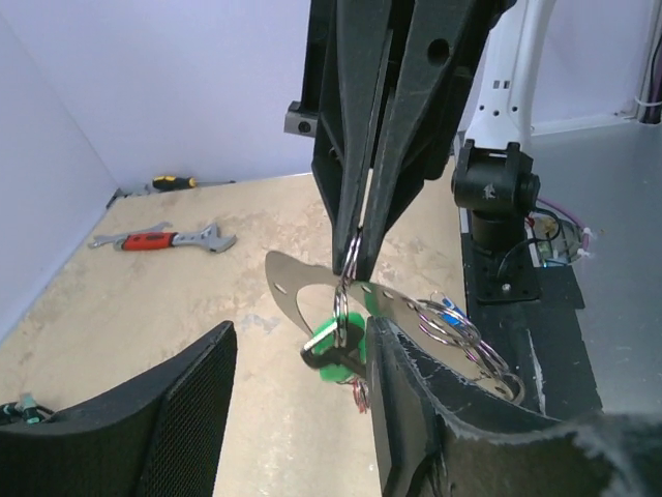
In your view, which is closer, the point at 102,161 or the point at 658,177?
the point at 658,177

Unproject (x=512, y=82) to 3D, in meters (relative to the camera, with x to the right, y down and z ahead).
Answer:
(0.184, -0.169, 0.451)

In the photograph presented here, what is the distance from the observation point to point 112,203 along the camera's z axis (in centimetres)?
97.8

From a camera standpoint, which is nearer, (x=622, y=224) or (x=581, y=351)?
(x=581, y=351)

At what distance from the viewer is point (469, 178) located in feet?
1.585

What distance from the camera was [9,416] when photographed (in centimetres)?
54.1

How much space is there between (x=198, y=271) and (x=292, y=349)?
244mm

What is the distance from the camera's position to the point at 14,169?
30.38 inches

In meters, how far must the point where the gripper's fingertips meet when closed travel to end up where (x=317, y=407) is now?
0.360

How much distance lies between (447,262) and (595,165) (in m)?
0.278

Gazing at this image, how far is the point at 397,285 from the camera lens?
0.577 meters

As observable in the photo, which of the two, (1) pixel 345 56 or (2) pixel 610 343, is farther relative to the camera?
(2) pixel 610 343

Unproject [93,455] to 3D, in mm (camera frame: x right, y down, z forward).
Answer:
(-28, 25, 52)

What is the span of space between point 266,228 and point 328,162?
0.550 meters

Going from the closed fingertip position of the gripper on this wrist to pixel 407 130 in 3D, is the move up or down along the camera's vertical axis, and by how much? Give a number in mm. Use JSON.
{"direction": "up", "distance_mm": 65}

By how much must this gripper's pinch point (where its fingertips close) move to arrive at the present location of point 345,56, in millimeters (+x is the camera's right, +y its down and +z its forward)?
(13, -91, 4)

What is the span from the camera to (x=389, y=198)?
14.8cm

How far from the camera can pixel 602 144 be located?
67.7 cm

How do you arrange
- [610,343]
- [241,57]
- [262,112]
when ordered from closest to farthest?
[610,343] → [241,57] → [262,112]

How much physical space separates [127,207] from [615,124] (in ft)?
2.993

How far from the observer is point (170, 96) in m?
0.830

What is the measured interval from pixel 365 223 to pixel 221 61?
0.720 metres

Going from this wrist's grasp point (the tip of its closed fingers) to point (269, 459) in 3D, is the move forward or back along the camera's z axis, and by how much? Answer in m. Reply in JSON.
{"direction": "forward", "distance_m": 0.299}

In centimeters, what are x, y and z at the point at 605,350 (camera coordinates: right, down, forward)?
(27.3, 10.1, 43.7)

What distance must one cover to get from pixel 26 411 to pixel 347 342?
21.31 inches

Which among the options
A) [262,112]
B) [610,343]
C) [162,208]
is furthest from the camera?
[162,208]

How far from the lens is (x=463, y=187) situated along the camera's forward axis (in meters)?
0.488
